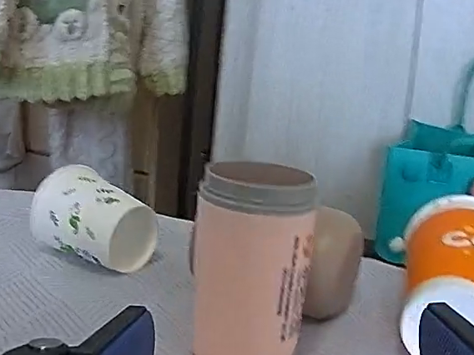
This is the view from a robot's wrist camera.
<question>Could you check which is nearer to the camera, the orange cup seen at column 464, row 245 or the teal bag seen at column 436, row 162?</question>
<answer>The orange cup.</answer>
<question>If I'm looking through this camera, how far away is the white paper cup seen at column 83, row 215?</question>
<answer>42.5 cm.</answer>
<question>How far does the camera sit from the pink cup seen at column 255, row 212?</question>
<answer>29.7 cm.</answer>
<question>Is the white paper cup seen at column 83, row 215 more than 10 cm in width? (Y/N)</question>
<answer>N.</answer>
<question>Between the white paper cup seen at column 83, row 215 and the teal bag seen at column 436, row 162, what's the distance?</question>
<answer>60.5 cm.</answer>
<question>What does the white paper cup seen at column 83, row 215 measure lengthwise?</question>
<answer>9.9 cm.</answer>
